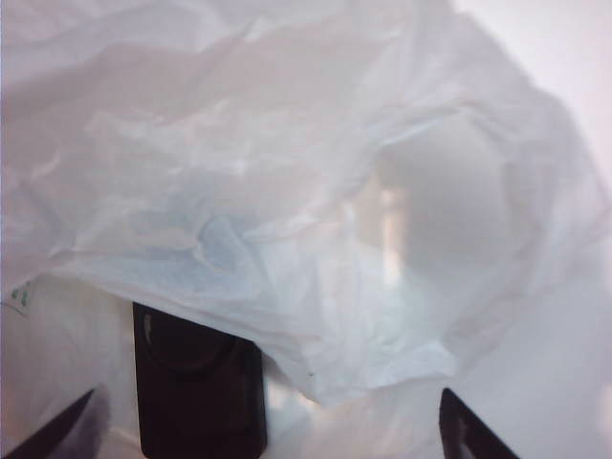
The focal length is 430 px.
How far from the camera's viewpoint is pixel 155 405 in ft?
0.753

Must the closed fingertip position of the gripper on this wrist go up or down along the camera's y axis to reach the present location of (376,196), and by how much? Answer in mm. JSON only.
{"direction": "up", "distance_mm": 53}

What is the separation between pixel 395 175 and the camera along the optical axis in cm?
21.7

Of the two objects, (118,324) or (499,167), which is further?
(118,324)

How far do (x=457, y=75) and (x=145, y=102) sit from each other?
0.176 meters

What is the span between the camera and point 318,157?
22.7 centimetres

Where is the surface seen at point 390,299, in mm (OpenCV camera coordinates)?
(39, 36, 216)

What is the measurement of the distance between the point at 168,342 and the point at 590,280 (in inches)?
8.08

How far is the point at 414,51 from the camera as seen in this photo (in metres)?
0.217

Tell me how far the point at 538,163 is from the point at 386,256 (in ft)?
0.267

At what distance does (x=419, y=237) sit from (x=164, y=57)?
0.180 metres

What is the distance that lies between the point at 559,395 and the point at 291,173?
163 millimetres

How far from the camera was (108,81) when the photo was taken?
267 mm

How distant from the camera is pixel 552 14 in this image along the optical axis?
0.199 meters

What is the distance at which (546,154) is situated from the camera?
0.199 metres

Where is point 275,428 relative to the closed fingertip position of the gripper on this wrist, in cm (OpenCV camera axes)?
(-1.0, 6.8, 13.4)

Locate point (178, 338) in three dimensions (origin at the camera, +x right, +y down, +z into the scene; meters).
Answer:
(-0.070, 0.058, 0.229)

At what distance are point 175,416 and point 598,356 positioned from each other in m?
0.204

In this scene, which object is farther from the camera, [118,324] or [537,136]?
[118,324]

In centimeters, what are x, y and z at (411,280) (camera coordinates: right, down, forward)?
(4.9, 2.6, 21.3)

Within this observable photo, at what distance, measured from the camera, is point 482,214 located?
8.08 inches

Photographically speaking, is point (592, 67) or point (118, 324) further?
point (118, 324)

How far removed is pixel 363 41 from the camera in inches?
8.95

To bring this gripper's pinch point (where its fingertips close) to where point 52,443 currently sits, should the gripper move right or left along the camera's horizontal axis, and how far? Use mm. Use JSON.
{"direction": "left", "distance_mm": 37}

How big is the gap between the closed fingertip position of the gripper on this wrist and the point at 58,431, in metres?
0.041
